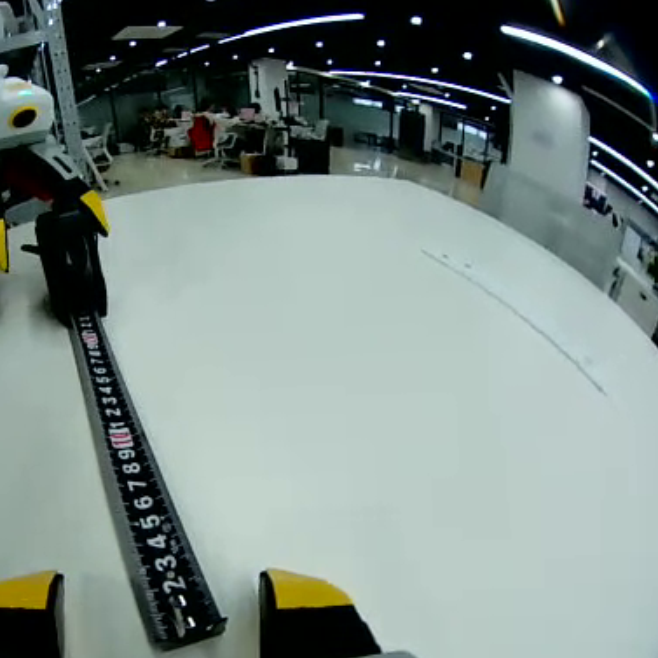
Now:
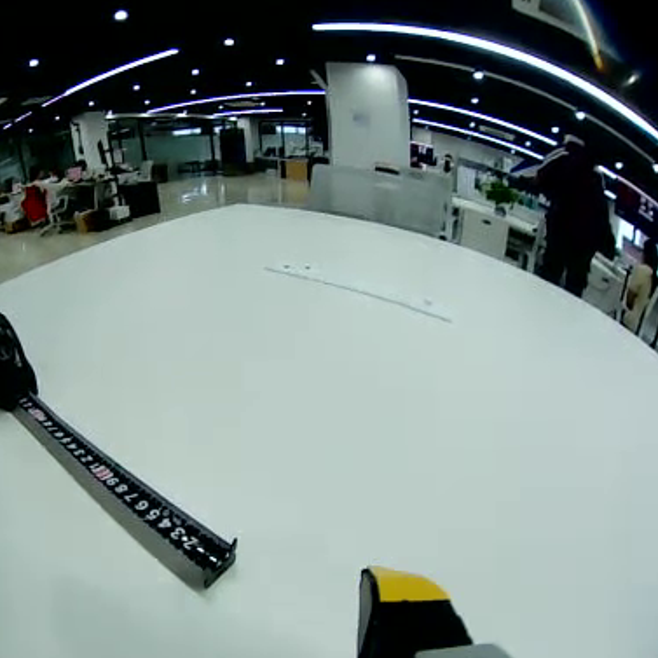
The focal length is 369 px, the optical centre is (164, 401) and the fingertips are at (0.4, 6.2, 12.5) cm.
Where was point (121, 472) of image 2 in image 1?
[143, 445]
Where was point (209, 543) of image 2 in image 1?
[196, 599]
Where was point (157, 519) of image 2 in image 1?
[152, 531]
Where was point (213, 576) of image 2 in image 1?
[177, 645]
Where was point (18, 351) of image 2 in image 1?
[91, 259]
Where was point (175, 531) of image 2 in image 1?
[164, 559]
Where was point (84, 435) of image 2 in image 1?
[126, 381]
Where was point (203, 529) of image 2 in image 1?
[198, 575]
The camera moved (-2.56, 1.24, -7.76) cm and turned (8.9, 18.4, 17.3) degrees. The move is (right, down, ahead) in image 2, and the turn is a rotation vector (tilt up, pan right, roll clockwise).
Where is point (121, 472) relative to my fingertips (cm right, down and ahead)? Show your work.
Same point in image 1: (143, 445)
Lens distortion: small
With the camera's turn undone = (143, 445) rotated by (-8.9, -18.4, -17.3) degrees = (42, 533)
Parallax in x = 42 - 121 = -79 px
Pixels from centre = 42 - 164 = -122 px
Depth = (focal length * move right - pixels from centre * move ahead) / parallax = (369 * (-2.56) - (-122) * (-7.76)) / (-79) = (-944.64 - 946.72) / (-79) = -1891.36 / (-79) = 23.9 cm
Right of the camera = (x - centre x) * depth / focal length = (121 - 164) * 23.9 / 369 = -2.8 cm
Down from the camera = (y - centre y) * depth / focal length = (472 - 401) * 23.9 / 369 = 4.6 cm
From the fingertips = (right, down, depth) - fingertips = (-2.8, 4.6, 23.9) - (0.4, 6.2, 12.5) = (-3.2, -1.6, 11.4) cm
Would closing now pinch that exact spot? no
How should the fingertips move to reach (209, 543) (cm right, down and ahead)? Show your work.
Same point in image 1: (196, 599)
Lens distortion: noticeable, but triangulation still works here
With the camera's turn undone = (196, 599) rotated by (-8.9, -18.4, -17.3) degrees = (148, 676)
Parallax in y = 676 - 543 = 133 px
Pixels from centre = 676 - 401 = 275 px
Depth = (focal length * move down - pixels from centre * move ahead) / parallax = (369 * 1.24 - 275 * (-7.76)) / 133 = (457.56 - (-2134)) / 133 = 2591.56 / 133 = 19.5 cm
Right of the camera ≈ 2.6 cm
Down from the camera ≈ 8.0 cm
From the fingertips = (right, down, depth) - fingertips = (2.6, 8.0, 19.5) - (0.4, 6.2, 12.5) = (2.2, 1.8, 7.0) cm
Would closing now pinch that exact spot? no
